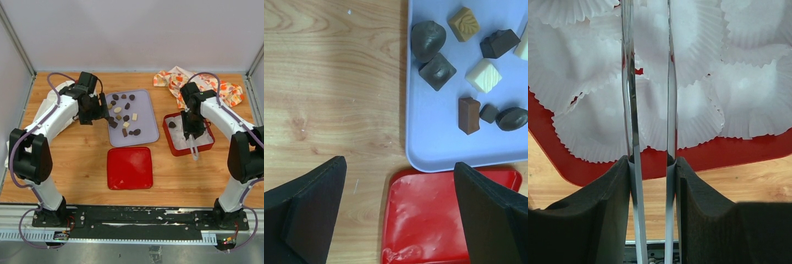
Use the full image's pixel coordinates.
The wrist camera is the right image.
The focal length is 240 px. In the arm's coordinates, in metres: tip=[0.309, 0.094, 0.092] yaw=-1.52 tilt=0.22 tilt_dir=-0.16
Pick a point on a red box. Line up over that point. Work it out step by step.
Red box: pixel (762, 146)
Going straight down, the gripper lands at: (653, 112)
Gap right in the picture ≈ 0.086 m
Gap up in the picture ≈ -0.016 m
Picture right, in the arm's axes = (cos(yaw), sin(yaw)) = (cos(-1.52), sin(-1.52)) = (0.051, -0.999)
Picture up, in the arm's axes = (-sin(yaw), cos(yaw)) = (0.999, 0.051)
Move = gap right * picture right + gap up * picture up = 0.086 * (0.051, -0.999) + (-0.016) * (0.999, 0.051) = (-0.012, -0.087) m
Goal = tip + move = (0.309, 0.094) + (-0.012, -0.087) = (0.297, 0.007) m
Distance to move = sqrt((-0.012)^2 + (-0.087)^2) = 0.088 m
Lined up before the move (within 0.02 m)? 0.088 >= 0.02, so no
